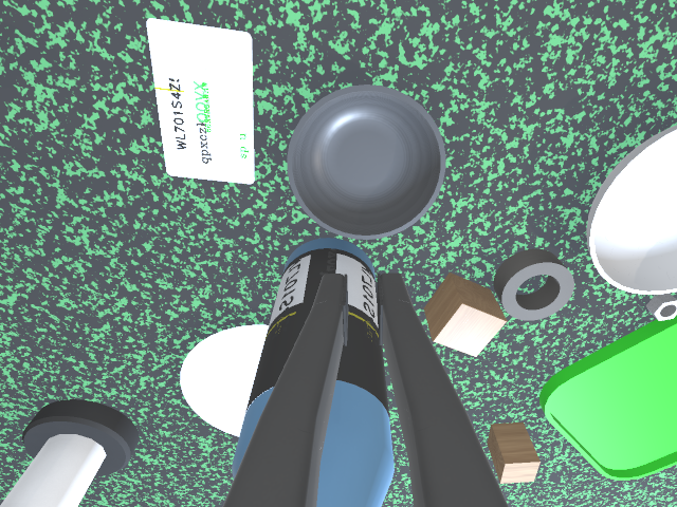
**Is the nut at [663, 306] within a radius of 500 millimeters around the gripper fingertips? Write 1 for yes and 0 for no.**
1

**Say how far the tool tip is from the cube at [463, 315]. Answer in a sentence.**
The gap between the jaw tips and the cube at [463, 315] is about 13.2 centimeters.

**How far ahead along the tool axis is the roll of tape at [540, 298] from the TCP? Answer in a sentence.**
Projected onto the approach axis, the distance from the fingertips to the roll of tape at [540, 298] comes to 11.5 centimeters.

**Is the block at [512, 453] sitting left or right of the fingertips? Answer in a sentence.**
Horizontally, the block at [512, 453] is offset from the gripper to the right.

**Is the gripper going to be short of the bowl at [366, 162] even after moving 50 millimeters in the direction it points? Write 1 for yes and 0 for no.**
1

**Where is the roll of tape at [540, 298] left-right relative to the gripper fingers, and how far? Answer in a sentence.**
Measured left/right from the fingertips, the roll of tape at [540, 298] sits 13.7 centimeters right.

